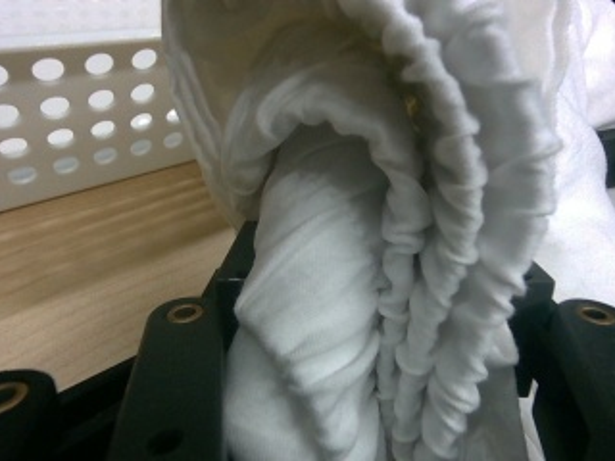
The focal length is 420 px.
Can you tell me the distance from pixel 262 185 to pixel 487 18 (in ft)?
0.185

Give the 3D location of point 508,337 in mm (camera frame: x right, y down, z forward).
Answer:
(35, 19, 71)

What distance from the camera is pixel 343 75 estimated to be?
6.9 cm

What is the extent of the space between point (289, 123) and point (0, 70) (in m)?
0.100

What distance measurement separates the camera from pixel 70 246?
0.576 feet

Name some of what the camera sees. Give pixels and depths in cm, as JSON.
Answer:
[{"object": "basket", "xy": [35, 123], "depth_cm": 14.5}]

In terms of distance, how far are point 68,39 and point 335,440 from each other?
13.3cm

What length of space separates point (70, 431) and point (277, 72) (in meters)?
0.067

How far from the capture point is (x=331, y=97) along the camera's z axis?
6.9 cm

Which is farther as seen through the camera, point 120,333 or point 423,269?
point 120,333

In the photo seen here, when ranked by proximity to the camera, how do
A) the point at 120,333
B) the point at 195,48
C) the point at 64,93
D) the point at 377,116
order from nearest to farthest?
1. the point at 377,116
2. the point at 195,48
3. the point at 64,93
4. the point at 120,333

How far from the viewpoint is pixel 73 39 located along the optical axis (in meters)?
0.128

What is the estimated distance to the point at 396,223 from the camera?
0.228ft

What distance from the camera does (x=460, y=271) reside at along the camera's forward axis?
64 millimetres

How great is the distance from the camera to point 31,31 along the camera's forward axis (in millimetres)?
232

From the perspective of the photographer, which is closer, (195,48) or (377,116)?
(377,116)

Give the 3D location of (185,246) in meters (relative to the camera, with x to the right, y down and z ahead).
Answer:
(-0.055, 0.007, 0.192)

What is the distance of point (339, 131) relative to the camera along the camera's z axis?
7.0cm
